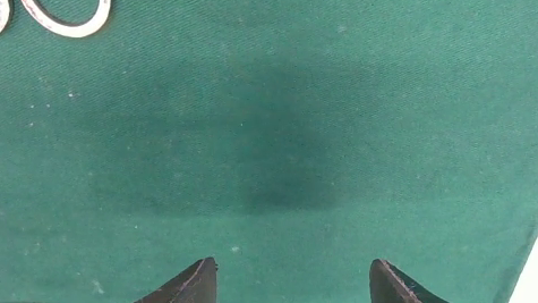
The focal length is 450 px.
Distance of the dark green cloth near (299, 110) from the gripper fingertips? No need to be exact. 6 centimetres
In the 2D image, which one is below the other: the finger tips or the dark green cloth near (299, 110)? the finger tips
